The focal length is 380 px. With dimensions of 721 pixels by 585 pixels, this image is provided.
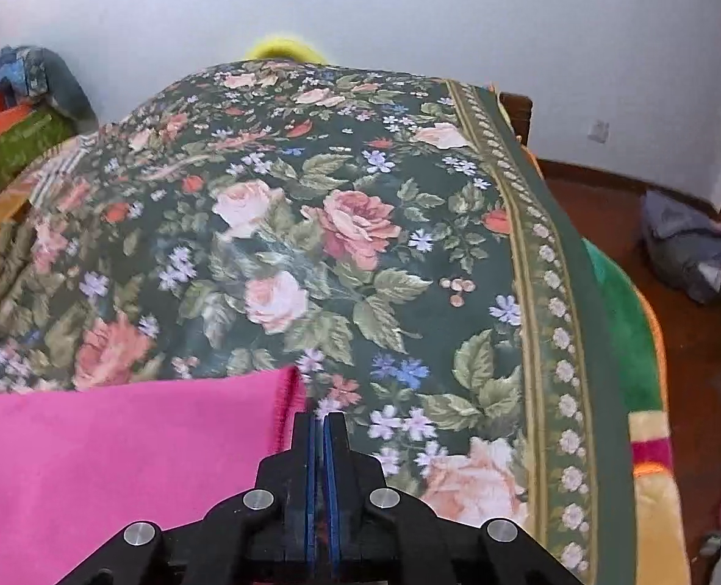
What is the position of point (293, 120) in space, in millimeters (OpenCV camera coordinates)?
(-63, -176, 352)

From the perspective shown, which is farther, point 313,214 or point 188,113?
point 188,113

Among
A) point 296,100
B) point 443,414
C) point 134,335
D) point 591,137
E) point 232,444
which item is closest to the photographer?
point 232,444

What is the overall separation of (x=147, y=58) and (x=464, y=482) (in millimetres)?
1661

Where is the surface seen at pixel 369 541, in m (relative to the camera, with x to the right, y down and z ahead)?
(0.003, 0.050, 0.065)

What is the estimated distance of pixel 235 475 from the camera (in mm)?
115

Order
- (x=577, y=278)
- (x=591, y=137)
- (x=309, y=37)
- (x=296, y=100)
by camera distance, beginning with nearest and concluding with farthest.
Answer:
(x=577, y=278) < (x=296, y=100) < (x=309, y=37) < (x=591, y=137)

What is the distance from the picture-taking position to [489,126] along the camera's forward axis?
13.19 inches

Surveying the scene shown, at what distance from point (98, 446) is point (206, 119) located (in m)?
0.425

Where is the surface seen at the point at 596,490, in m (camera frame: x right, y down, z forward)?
(0.116, 0.088, 0.134)

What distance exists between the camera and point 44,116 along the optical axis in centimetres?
105.8

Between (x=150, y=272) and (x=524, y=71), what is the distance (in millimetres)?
1464

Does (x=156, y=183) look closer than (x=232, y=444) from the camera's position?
No

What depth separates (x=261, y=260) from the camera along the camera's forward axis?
8.19 inches

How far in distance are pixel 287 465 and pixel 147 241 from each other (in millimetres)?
188

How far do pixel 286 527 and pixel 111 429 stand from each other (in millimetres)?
110

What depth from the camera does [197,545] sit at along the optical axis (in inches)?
2.10

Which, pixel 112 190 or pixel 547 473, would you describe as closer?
pixel 547 473

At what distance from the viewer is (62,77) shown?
1.011 m

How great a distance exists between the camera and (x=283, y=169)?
0.818 feet

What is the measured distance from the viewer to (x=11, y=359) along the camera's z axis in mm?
185

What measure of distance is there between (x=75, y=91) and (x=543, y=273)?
5.872ft

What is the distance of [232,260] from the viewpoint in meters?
0.206
